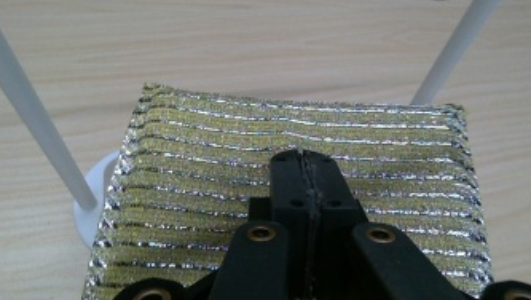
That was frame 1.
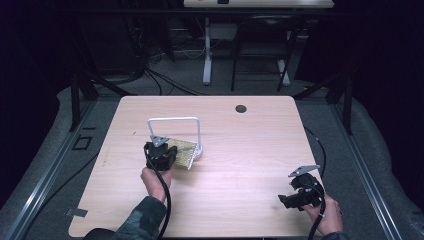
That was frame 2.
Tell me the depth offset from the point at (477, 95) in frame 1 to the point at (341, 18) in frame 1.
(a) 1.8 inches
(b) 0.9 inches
(a) 1.8 inches
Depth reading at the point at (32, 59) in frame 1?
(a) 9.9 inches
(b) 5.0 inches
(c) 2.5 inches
(a) 9.9 inches
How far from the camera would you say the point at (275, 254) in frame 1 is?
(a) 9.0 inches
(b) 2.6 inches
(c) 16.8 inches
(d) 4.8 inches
(b) 2.6 inches
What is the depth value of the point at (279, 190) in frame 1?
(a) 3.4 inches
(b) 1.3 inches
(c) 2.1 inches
(a) 3.4 inches
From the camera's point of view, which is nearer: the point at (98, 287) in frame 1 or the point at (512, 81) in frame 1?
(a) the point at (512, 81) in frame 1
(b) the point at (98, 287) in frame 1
(b) the point at (98, 287) in frame 1
